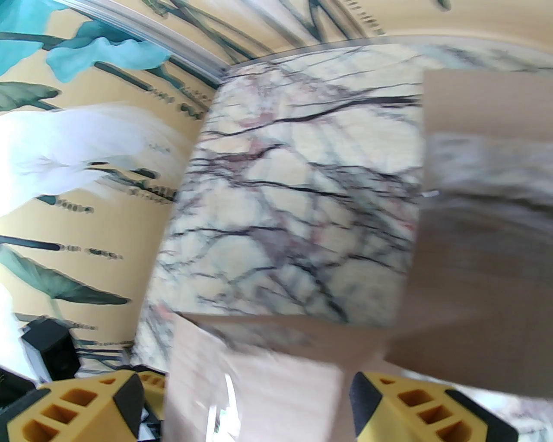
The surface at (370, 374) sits 8.6 cm from the camera.
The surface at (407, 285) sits 9.2 cm from the camera.
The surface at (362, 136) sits 30.7 cm from the camera.
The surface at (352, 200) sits 30.1 cm from the camera.
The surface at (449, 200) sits 8.4 cm from the camera.
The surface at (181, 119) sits 60.8 cm from the camera.
